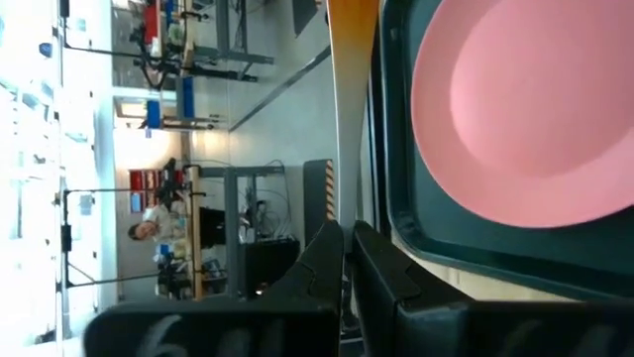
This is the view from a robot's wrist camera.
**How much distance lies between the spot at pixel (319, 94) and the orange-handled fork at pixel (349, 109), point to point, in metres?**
It comes to 2.52 meters.

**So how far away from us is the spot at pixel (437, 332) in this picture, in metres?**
0.04 meters.

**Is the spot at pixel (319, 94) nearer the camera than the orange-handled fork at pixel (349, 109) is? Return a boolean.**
False

